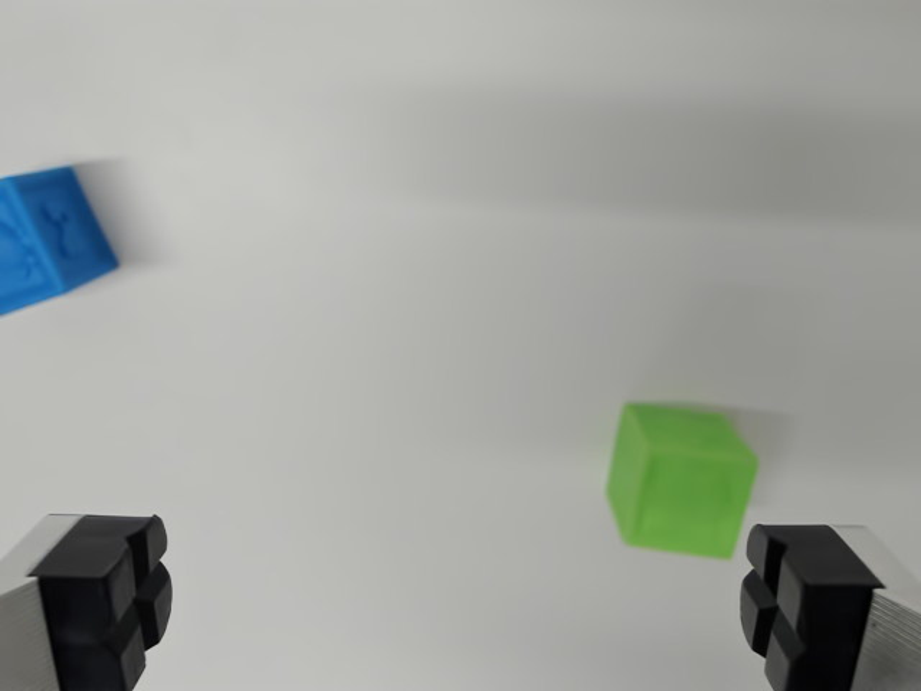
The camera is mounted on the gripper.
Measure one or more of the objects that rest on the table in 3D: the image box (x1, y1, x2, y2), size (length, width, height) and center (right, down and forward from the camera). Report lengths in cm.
1. green cube: [607, 403, 757, 559]; [5.8, 5.8, 5.2]; [10.8, 6.6, 37.1] cm

